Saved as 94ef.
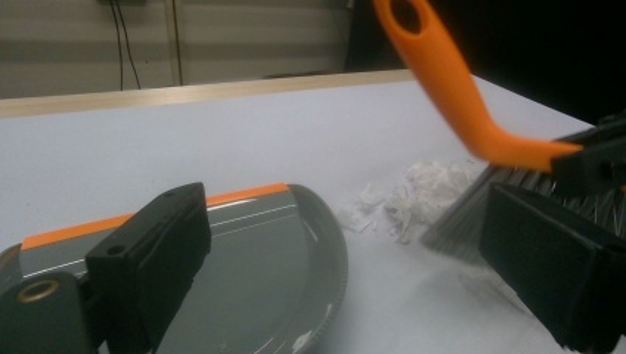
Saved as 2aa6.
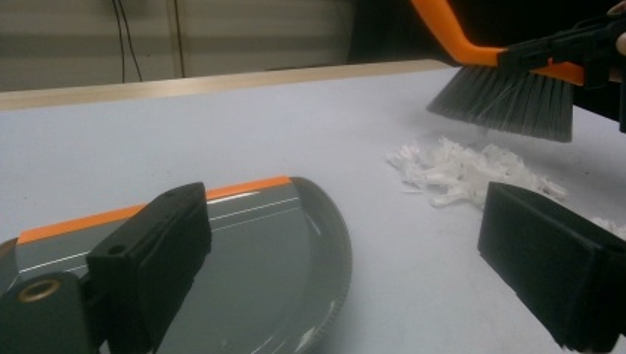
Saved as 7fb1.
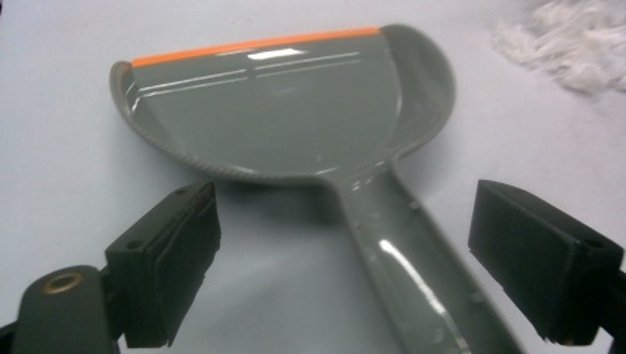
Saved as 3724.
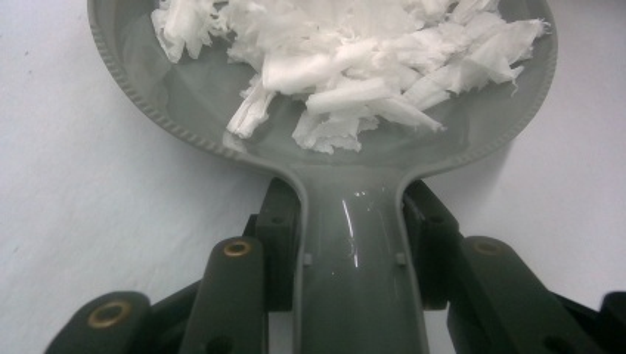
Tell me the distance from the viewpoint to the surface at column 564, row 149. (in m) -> 0.158 meters
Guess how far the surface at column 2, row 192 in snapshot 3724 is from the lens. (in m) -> 0.113 meters
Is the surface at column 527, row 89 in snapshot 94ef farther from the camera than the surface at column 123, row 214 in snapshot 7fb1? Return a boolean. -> True
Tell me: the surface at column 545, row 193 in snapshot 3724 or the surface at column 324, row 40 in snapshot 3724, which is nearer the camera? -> The surface at column 324, row 40 in snapshot 3724
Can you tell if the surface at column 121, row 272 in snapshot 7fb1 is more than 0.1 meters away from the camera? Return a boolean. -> False
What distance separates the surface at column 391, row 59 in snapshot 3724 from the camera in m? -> 0.121 meters
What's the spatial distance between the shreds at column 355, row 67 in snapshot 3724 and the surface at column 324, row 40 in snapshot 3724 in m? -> 0.016 meters
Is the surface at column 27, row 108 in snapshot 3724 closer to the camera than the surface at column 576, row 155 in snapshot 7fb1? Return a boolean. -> True
